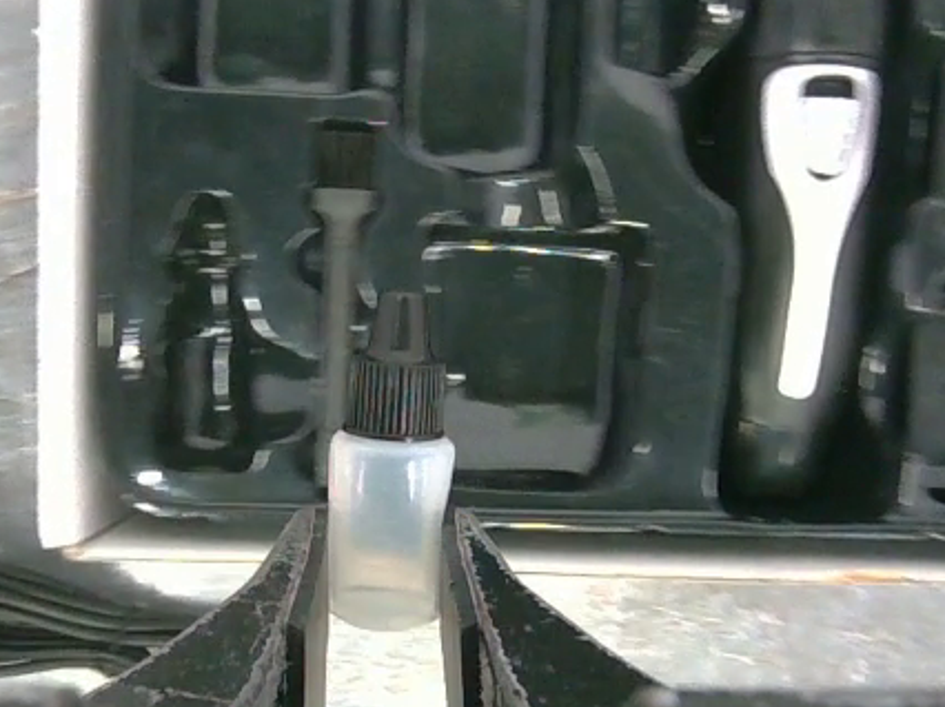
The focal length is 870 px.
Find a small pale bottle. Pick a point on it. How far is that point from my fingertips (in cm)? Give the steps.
Where the fingertips would meet: pixel (388, 531), depth ≈ 14.9 cm
Small pale bottle: pixel (391, 453), depth ≈ 13.6 cm
Forward = object depth - fingertip depth = 13.6 - 14.9 = -1.3 cm
Right of the fingertips ≈ 0.1 cm
Down from the fingertips ≈ -1.4 cm
Distance = √(forward² + right² + down²) = √((-1.3)² + 0.1² + (-1.4)²) = 1.9 cm
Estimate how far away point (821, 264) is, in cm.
20.0
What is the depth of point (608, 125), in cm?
19.4
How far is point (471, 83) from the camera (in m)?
0.23
